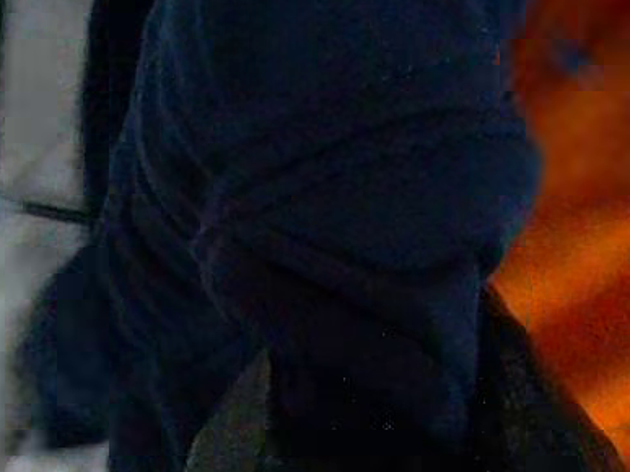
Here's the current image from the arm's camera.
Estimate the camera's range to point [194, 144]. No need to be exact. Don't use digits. Eight centimetres.
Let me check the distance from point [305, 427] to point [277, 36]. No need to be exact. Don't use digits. Four centimetres.
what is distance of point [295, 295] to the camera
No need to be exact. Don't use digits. Seven centimetres.
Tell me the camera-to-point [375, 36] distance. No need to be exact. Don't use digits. Seven centimetres.
